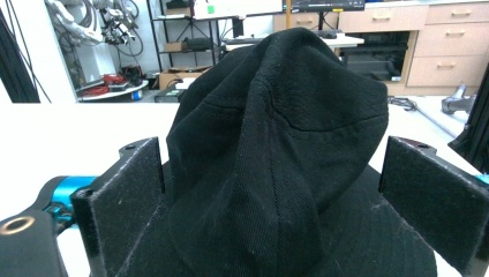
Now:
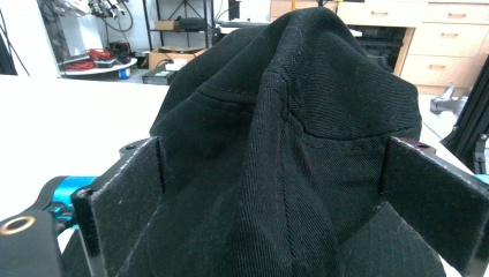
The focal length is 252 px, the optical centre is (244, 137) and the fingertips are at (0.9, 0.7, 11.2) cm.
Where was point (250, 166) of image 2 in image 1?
[243, 149]
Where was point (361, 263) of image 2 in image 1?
[351, 239]
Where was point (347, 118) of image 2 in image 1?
[326, 113]
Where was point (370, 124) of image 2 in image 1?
[345, 116]
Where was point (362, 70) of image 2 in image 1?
[335, 74]
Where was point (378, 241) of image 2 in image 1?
[372, 225]
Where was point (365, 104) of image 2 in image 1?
[339, 100]
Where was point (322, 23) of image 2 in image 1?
[300, 40]
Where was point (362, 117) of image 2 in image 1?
[338, 111]
